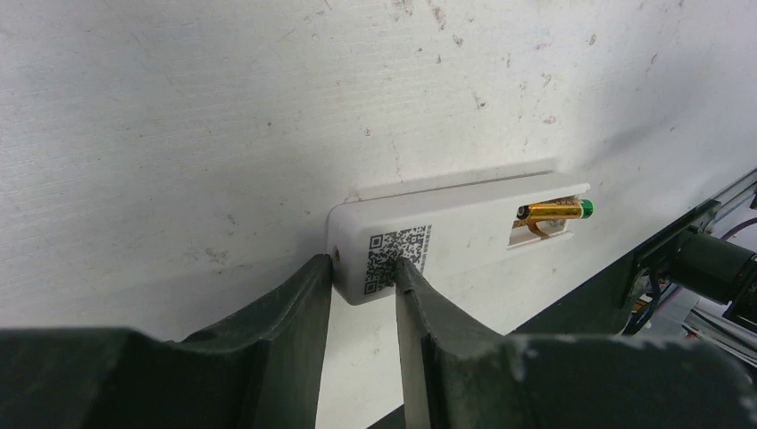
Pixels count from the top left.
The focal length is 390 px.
[request] Right or left: which way to slide the gripper toward the yellow-gold battery? Reply in plain English.
[reply] Horizontally, the yellow-gold battery is offset from the gripper to the right.
[request] remaining end effector advance to the yellow-gold battery? (Unit: millimeters) Reply in plain English.
[reply] Along the gripper's pointing direction, the yellow-gold battery lies ahead of the fingertips by 47 millimetres.
